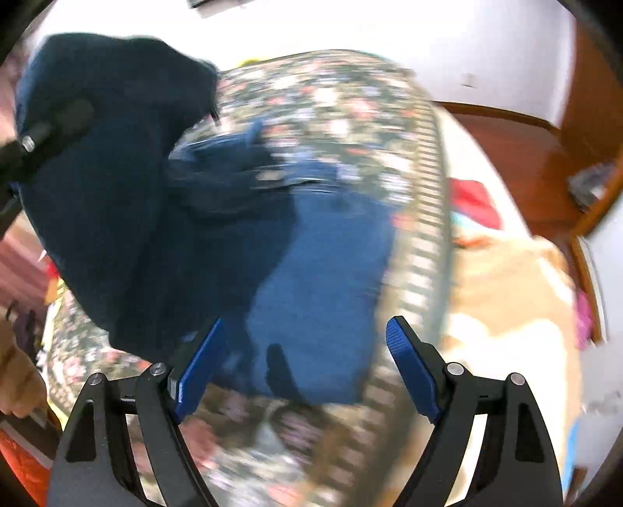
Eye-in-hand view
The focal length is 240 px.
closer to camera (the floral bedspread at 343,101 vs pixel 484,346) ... pixel 484,346
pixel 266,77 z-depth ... 445mm
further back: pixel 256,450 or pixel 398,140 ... pixel 398,140
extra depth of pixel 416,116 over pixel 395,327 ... 242mm
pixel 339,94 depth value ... 364mm
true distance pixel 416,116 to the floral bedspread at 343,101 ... 136mm
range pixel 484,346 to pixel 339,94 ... 442mm
